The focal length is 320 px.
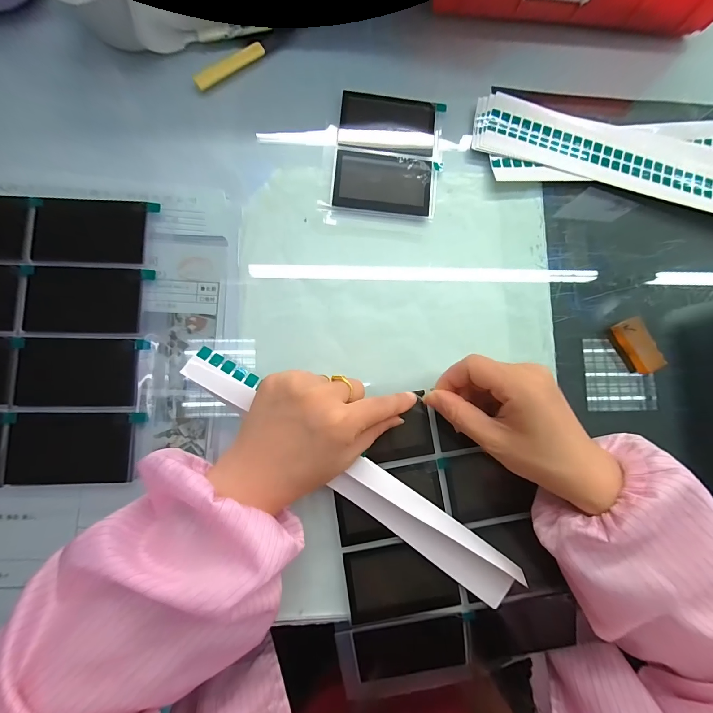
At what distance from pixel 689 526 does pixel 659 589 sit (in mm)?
40

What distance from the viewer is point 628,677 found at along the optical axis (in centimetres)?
22.9

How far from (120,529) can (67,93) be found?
404mm

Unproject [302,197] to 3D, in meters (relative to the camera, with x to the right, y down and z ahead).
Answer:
(-0.048, -0.141, 0.282)

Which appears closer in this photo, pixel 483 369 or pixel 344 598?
pixel 483 369

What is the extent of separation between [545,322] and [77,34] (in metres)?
0.501

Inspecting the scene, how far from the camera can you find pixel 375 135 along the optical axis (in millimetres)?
290

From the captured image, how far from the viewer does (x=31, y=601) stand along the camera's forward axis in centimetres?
19.8

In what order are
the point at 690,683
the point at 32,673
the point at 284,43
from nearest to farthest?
the point at 32,673 → the point at 690,683 → the point at 284,43

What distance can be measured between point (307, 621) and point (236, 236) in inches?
12.42

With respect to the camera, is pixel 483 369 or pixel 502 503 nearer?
pixel 483 369

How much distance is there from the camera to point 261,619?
0.629ft

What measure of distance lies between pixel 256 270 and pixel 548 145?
29.1cm

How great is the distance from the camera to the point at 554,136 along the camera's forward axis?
0.980 ft

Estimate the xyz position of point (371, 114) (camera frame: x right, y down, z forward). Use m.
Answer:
(0.014, -0.221, 0.292)

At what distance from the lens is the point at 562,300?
0.942 ft

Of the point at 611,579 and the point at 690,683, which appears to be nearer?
the point at 611,579

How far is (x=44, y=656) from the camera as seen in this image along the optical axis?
189mm

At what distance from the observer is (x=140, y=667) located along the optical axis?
184 millimetres

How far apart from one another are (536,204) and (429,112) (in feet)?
0.429

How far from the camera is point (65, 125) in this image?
1.010ft

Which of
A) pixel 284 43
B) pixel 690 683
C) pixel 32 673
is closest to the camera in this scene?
pixel 32 673

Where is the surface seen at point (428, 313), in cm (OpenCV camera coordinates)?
(6.2, -3.7, 27.6)
